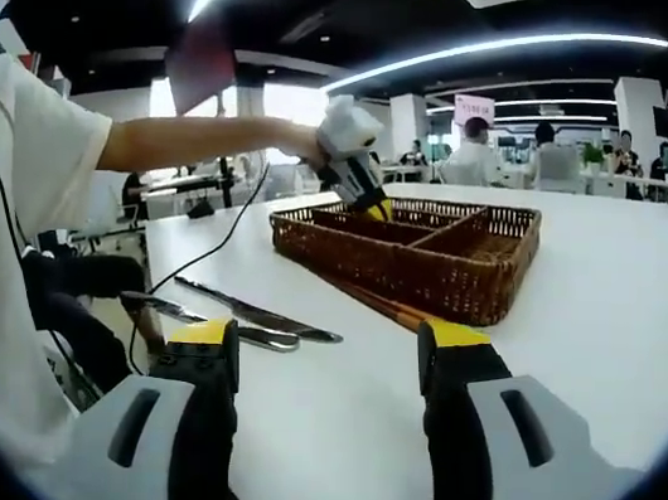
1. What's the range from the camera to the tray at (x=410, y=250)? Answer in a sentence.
Looking through the camera, the tray at (x=410, y=250) is about 0.22 meters away.
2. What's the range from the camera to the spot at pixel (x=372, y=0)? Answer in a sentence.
Looking through the camera, the spot at pixel (x=372, y=0) is about 2.02 meters away.
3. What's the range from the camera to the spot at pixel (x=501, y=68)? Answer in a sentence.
Looking through the camera, the spot at pixel (x=501, y=68) is about 3.08 meters away.
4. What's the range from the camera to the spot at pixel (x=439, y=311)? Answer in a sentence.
Looking through the camera, the spot at pixel (x=439, y=311) is about 0.21 meters away.
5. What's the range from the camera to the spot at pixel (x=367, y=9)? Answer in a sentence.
Looking through the camera, the spot at pixel (x=367, y=9) is about 2.20 meters away.
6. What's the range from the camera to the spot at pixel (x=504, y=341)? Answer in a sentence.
Looking through the camera, the spot at pixel (x=504, y=341) is about 0.16 meters away.
